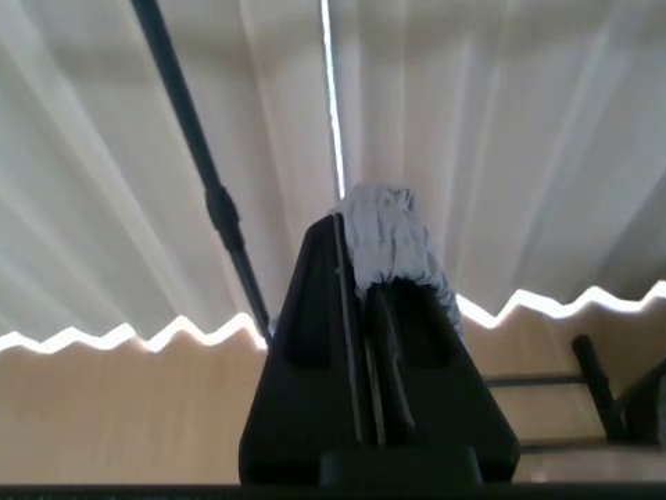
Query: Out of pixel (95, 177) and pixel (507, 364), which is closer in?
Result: Pixel (95, 177), it seems.
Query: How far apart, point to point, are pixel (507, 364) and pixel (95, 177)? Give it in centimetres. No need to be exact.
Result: Somewhere around 104cm.
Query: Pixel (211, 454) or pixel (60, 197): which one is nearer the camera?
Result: Pixel (60, 197) is closer to the camera.
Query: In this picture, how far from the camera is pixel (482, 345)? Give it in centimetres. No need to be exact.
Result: Roughly 121cm from the viewpoint.
